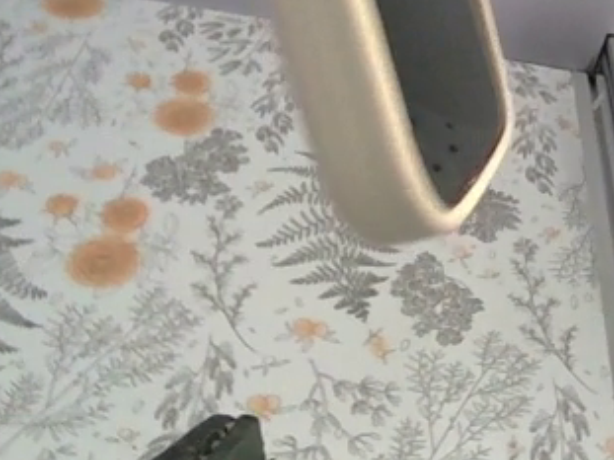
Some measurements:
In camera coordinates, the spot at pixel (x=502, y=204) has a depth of 61.1 centimeters.
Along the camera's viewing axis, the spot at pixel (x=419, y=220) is 10.1 centimeters out.
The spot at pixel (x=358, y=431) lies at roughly 48.1 centimeters from the camera.
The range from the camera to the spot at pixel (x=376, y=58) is 9.5 centimeters.
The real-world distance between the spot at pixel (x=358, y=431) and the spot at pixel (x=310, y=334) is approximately 7.0 centimeters.
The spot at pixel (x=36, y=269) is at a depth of 55.1 centimeters.
